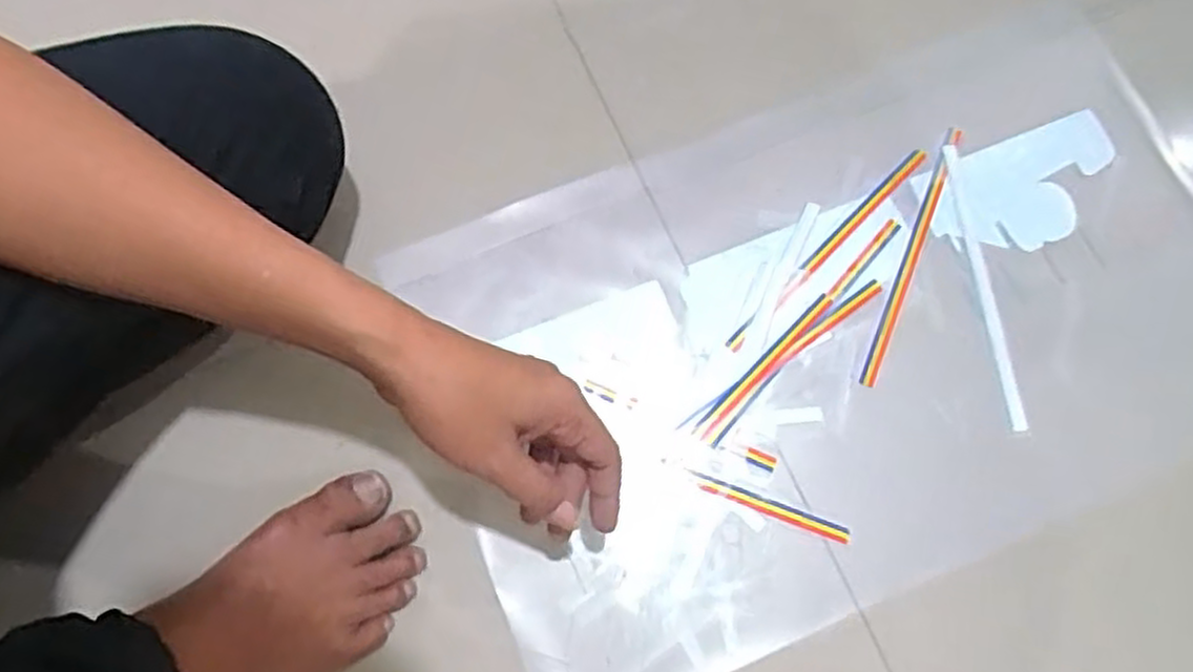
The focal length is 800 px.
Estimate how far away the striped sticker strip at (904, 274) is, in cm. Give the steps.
Opposite edges: (956, 128), (865, 387)
Physical span ≈ 20.3 cm
Span in pixels = √((956 - 865)² + (387 - 128)²) = 275 px
Depth = focal length × physical span / span in pixels = 800 × 20.3 / 275 = 59.1 cm
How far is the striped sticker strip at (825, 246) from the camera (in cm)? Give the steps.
Opposite edges: (922, 151), (728, 347)
Physical span ≈ 20.4 cm
Span in pixels = √((922 - 728)² + (347 - 151)²) = 276 px
Depth = focal length × physical span / span in pixels = 800 × 20.4 / 276 = 59.1 cm
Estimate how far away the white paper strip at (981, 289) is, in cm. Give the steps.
Opposite edges: (946, 145), (1021, 433)
Physical span ≈ 22.1 cm
Span in pixels = √((1021 - 946)² + (433 - 145)²) = 298 px
Depth = focal length × physical span / span in pixels = 800 × 22.1 / 298 = 59.3 cm
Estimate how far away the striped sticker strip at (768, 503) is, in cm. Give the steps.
Opposite edges: (689, 474), (850, 535)
Physical span ≈ 11.5 cm
Span in pixels = √((850 - 689)² + (535 - 474)²) = 172 px
Depth = focal length × physical span / span in pixels = 800 × 11.5 / 172 = 53.5 cm
